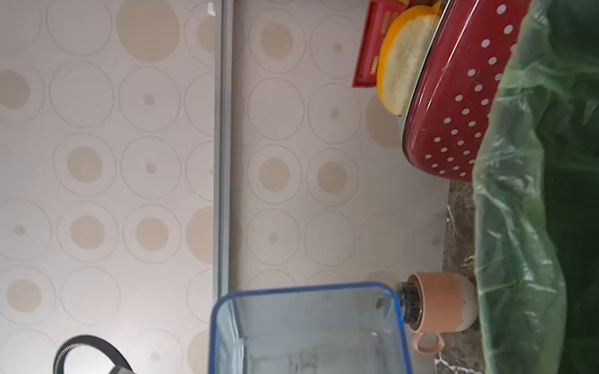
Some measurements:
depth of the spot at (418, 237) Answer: 777 mm
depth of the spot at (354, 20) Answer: 765 mm
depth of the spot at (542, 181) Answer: 137 mm
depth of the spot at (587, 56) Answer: 129 mm
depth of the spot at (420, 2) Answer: 349 mm
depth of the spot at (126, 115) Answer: 734 mm
